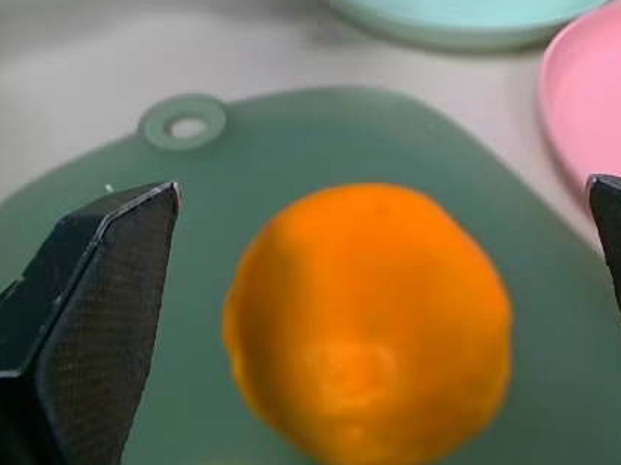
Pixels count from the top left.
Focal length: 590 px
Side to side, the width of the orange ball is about 6.3 cm.
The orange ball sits 11.8 cm from the camera.
